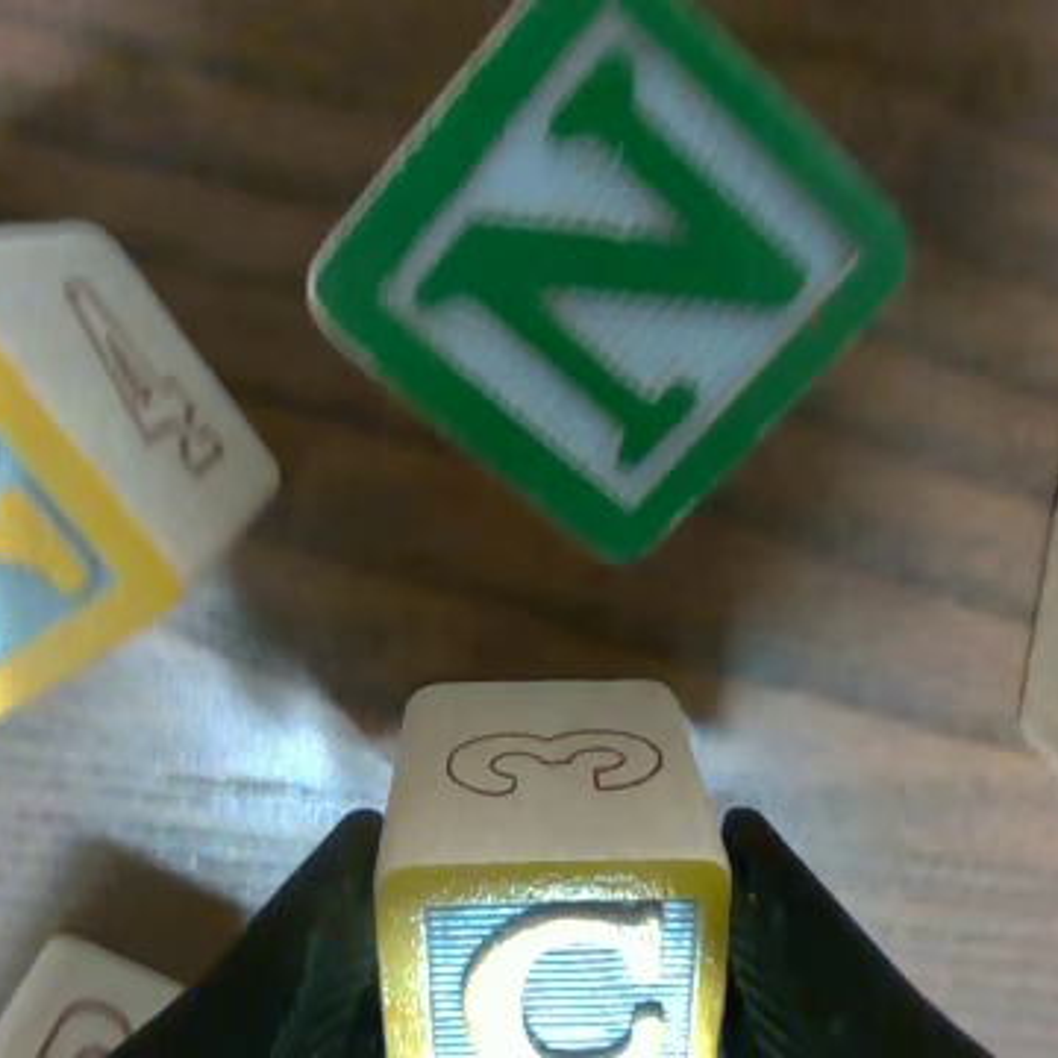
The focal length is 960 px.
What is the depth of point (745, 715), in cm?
10.8
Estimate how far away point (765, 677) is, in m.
0.106
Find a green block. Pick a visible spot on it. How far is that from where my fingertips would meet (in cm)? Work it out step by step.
Where the fingertips would meet: pixel (526, 867), depth ≈ 9.5 cm
Green block: pixel (609, 263), depth ≈ 6.1 cm
Ahead = object depth − fingertip depth = 6.1 − 9.5 = -3.4 cm
Right of the fingertips ≈ 0.6 cm
Down from the fingertips ≈ -5.1 cm
Total distance = √(ahead² + right² + down²) = √((-3.4)² + 0.6² + (-5.1)²) = 6.2 cm
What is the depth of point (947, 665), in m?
0.106
